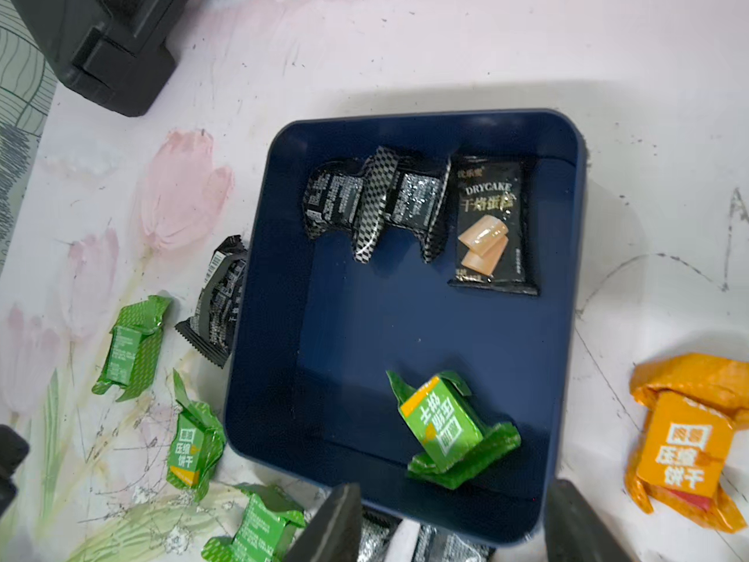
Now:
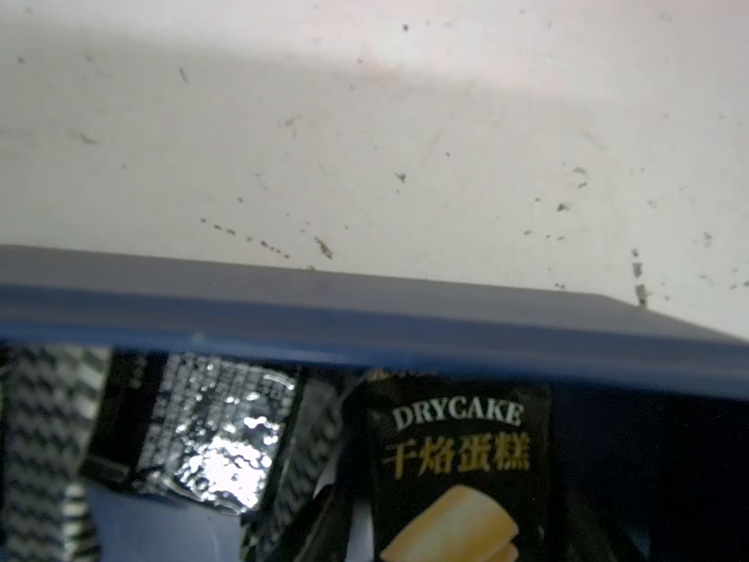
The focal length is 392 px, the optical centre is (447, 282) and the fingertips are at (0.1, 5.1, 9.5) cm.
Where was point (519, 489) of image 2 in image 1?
[508, 215]
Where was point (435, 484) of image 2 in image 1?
[479, 214]
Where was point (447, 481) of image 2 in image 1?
[483, 213]
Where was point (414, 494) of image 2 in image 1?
[472, 217]
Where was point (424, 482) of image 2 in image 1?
[475, 213]
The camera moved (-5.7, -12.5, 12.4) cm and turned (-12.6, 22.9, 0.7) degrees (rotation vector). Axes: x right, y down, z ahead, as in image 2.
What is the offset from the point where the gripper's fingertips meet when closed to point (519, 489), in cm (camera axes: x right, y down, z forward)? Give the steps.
Match in image 1: (508, 215)
Lens distortion: small, but non-square pixels can throw off triangulation
Estimated depth ~ 7.7 cm
Right of the camera ~ 1.4 cm
Down from the camera ~ 3.8 cm
Offset = (right, down, depth) - fingertips = (1.4, 3.8, 7.7) - (0.1, 5.1, 9.5) = (1.3, -1.3, -1.8) cm
Would closing now pinch that exact spot? no
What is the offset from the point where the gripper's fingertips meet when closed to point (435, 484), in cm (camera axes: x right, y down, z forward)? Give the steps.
Match in image 1: (479, 214)
Lens distortion: small
Corrected for the turn = (479, 214) rotated by (12.6, -22.9, -0.7) degrees = (312, 113)
Parallax in y = 113 - 484 = -371 px
Pixels from centre = 113 - 282 = -169 px
Depth = (focal length * move down - pixels from centre * move ahead) / parallax = (392 * (-12.5) - (-169) * 12.4) / (-371) = (-4900 - (-2095.6)) / (-371) = -2804.4 / (-371) = 7.6 cm
Right of the camera ~ -0.2 cm
Down from the camera ~ 3.6 cm
Offset = (right, down, depth) - fingertips = (-0.2, 3.6, 7.6) - (0.1, 5.1, 9.5) = (-0.3, -1.5, -1.9) cm
Would closing now pinch that exact spot? no
